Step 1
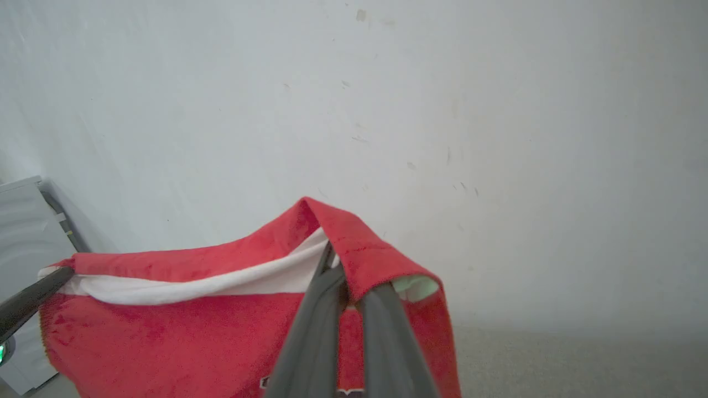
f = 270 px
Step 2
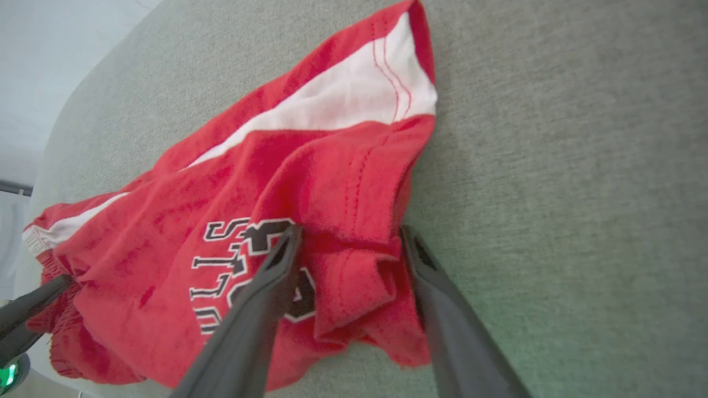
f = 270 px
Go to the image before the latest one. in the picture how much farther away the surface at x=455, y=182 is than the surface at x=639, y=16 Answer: ~17.2 cm
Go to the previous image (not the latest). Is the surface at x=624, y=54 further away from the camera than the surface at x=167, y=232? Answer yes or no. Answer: no
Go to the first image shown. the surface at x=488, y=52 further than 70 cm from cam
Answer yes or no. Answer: no
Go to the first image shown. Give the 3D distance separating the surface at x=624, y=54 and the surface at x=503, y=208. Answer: ~24.5 cm
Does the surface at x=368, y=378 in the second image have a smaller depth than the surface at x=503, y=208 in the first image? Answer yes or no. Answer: yes
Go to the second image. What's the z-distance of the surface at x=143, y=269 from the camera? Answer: ~15.6 cm
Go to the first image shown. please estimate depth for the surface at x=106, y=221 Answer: ~120.1 cm
